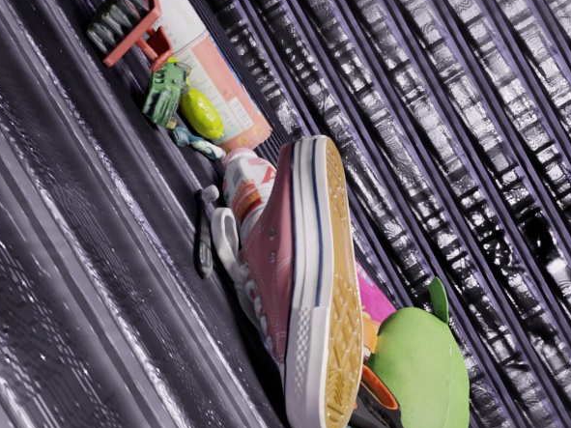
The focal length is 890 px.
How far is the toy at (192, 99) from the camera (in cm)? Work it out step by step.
Edge pixels: (168, 59), (219, 139)
Physical size across the view ≈ 10.3 cm
Size in the image = √((219 - 168)² + (139 - 59)²) = 95 px
Distance from the camera = focal length × physical size / size in the image = 890 × 10.3 / 95 = 96.5 cm
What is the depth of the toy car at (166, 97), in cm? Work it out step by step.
Edge pixels: (181, 62), (151, 122)
Physical size across the view ≈ 6.1 cm
Size in the image = √((181 - 151)² + (122 - 62)²) = 67 px
Distance from the camera = focal length × physical size / size in the image = 890 × 6.1 / 67 = 81.0 cm
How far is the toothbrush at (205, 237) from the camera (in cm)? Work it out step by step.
Edge pixels: (208, 186), (204, 278)
Physical size across the view ≈ 7.2 cm
Size in the image = √((208 - 204)² + (278 - 186)²) = 92 px
Distance from the camera = focal length × physical size / size in the image = 890 × 7.2 / 92 = 69.7 cm
